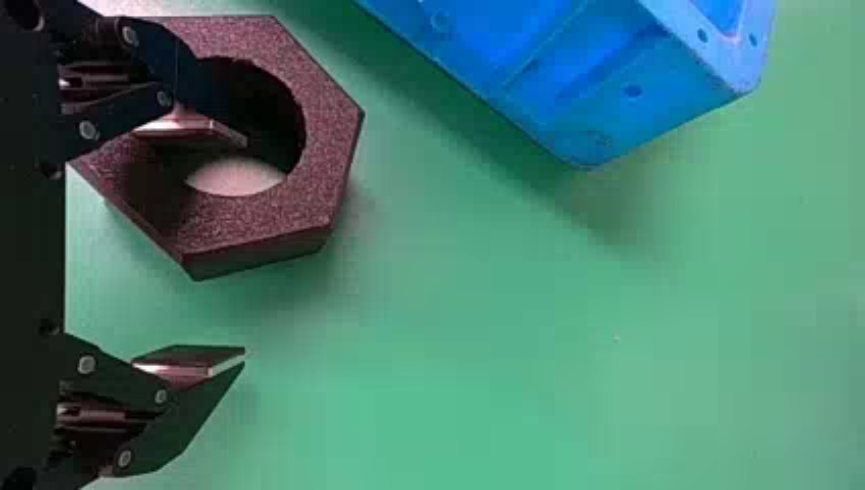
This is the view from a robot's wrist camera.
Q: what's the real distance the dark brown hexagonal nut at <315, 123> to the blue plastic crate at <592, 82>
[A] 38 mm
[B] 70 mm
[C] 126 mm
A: C
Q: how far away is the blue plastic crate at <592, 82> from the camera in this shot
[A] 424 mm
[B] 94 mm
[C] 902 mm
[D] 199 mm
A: D
